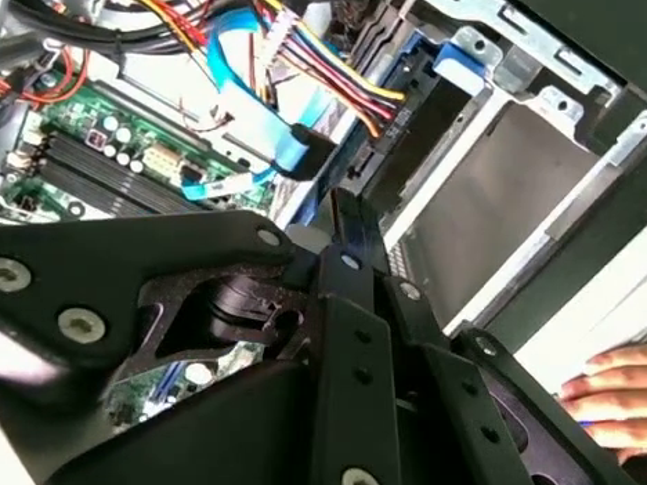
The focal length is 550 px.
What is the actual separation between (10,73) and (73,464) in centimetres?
28.7

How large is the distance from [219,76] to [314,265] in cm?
6.8

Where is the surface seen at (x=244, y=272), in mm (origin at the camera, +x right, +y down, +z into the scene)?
(-16, 6, 108)

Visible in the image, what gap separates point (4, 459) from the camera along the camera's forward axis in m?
0.064

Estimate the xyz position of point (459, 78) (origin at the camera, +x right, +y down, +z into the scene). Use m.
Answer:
(0.044, -0.053, 0.178)

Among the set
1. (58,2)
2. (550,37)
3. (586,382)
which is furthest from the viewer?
(586,382)

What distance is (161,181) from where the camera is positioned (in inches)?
13.63

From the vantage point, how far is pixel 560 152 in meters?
0.243

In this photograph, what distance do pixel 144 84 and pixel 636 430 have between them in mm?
417

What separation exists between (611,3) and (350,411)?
5.72 inches

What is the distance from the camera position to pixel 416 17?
20.4 centimetres

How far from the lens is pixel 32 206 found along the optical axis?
0.350 meters

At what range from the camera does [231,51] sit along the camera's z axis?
29.4 cm

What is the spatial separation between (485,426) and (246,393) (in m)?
0.039

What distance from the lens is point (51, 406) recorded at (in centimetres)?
6.8

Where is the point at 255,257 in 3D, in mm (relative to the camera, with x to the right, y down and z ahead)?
(-13, 3, 107)

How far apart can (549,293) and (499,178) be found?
0.345 ft

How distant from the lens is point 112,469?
59 millimetres

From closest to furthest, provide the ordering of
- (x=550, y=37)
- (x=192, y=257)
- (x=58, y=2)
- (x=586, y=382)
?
(x=192, y=257), (x=550, y=37), (x=58, y=2), (x=586, y=382)

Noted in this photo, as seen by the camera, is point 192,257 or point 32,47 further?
point 32,47

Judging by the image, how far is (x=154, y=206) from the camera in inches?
13.80

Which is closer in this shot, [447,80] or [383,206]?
[447,80]

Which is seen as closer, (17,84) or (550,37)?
(550,37)
